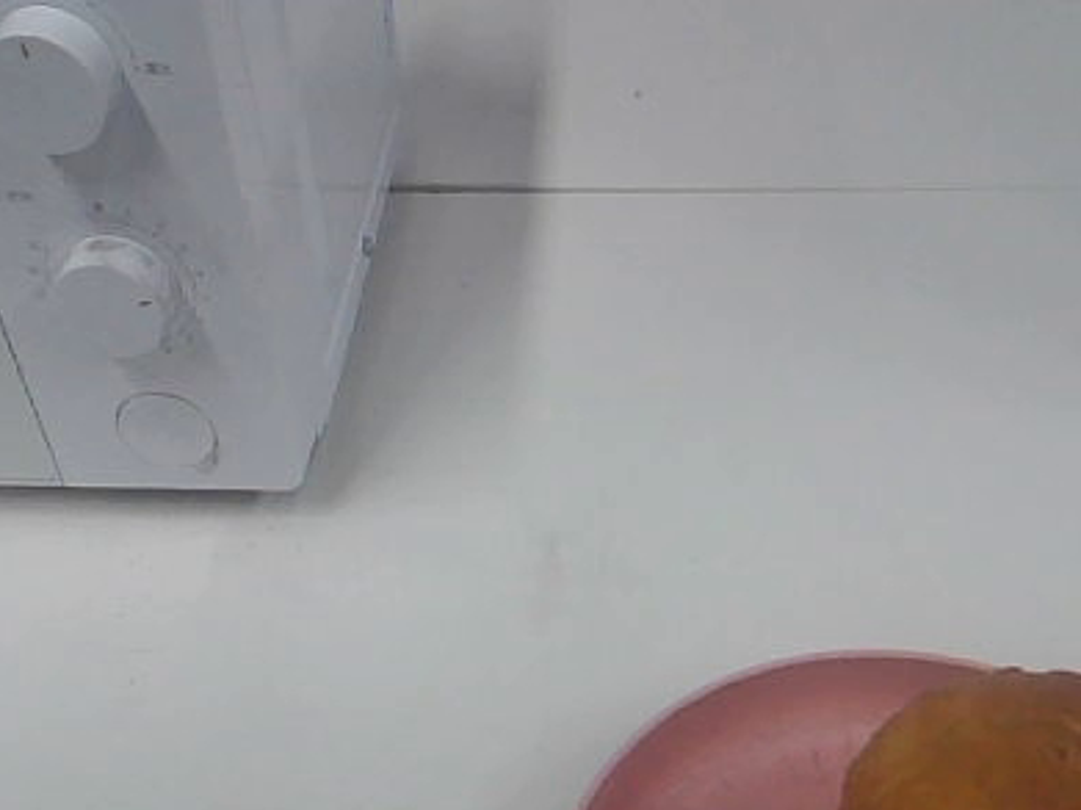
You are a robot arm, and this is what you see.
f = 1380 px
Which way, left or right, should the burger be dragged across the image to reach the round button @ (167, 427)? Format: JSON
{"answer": "left"}
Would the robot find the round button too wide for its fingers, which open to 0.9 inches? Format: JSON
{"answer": true}
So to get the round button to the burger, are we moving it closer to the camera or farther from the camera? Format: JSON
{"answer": "closer"}
